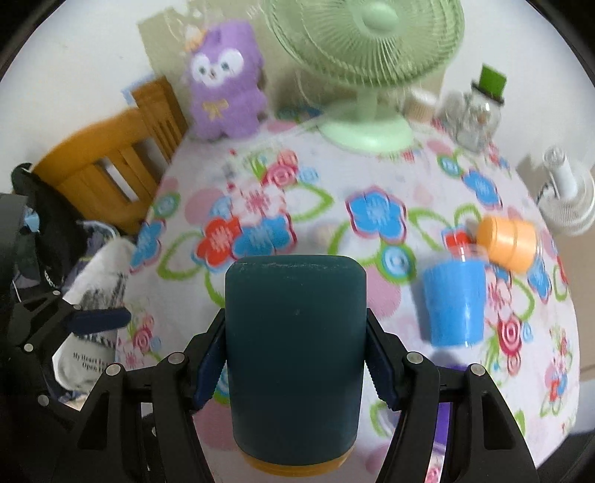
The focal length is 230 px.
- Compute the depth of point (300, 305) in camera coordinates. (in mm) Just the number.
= 74
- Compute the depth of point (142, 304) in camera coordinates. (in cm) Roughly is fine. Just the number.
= 23
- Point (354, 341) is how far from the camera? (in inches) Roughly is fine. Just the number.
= 3
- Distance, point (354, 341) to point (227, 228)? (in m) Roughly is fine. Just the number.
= 0.23
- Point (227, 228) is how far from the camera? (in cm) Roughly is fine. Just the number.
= 27
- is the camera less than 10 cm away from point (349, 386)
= yep
